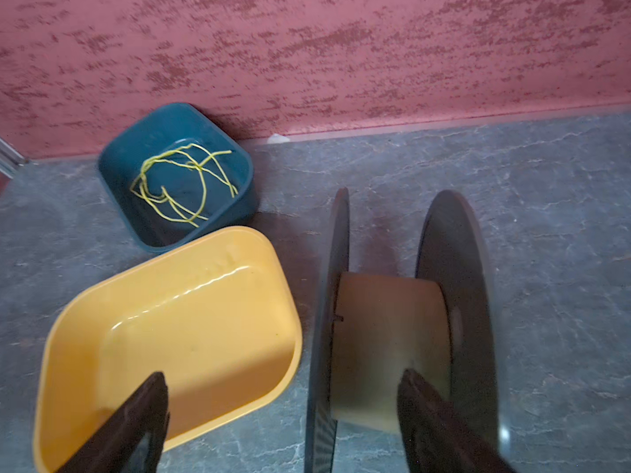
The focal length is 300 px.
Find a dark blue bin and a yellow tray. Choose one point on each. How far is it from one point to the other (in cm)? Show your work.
Dark blue bin: pixel (175, 126), depth ≈ 48.8 cm
Yellow tray: pixel (196, 317), depth ≈ 34.5 cm
Offset in the image plane ≈ 25.8 cm
Depth offset = 48.8 − 34.5 = 14.3 cm
Total distance = √(offset in the image plane² + depth offset²) = √(25.8² + 14.3²) = 29.5 cm
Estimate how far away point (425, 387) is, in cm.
8.0
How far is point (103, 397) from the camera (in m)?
0.323
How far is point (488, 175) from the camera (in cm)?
36.0
